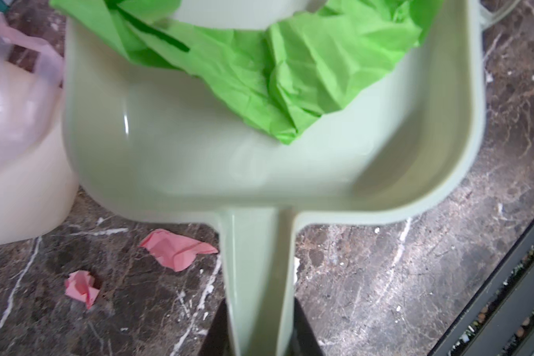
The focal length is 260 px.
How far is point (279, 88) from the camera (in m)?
0.093
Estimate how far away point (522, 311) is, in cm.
24.1
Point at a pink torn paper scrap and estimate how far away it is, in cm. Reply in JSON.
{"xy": [174, 249], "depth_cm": 30.6}
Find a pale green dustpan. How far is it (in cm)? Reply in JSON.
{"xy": [169, 160], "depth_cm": 9.9}
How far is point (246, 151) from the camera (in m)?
0.097
